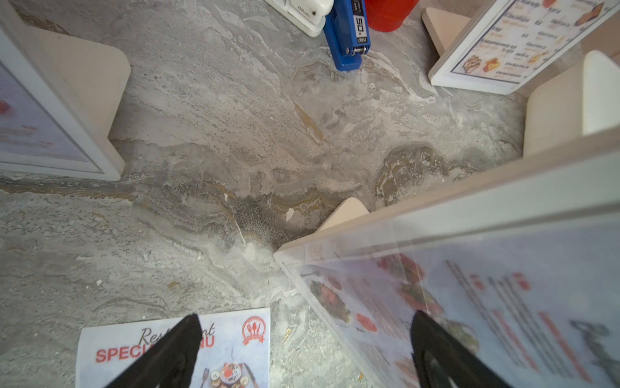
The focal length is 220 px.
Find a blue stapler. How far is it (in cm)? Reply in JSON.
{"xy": [345, 28], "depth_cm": 22.3}
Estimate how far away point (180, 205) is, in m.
0.186
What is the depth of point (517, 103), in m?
0.337
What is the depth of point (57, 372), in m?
0.151
